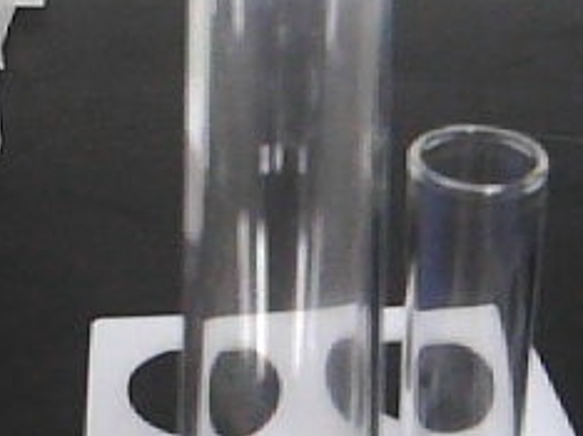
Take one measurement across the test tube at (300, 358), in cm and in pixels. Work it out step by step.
Actual size ≈ 1.7 cm
Edges: (182, 356), (371, 360)
Apparent size = √((371 − 182)² + (360 − 356)²) = 189 px
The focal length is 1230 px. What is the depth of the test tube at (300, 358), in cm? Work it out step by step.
Depth = focal length × actual size / apparent size = 1230 × 1.7 / 189 = 11.1 cm
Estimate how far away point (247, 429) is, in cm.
10.9
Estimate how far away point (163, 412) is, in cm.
18.2
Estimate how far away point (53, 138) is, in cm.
44.5
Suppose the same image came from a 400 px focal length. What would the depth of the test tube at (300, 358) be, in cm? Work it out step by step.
Depth = focal length × actual size / apparent size = 400 × 1.7 / 189 = 3.6 cm
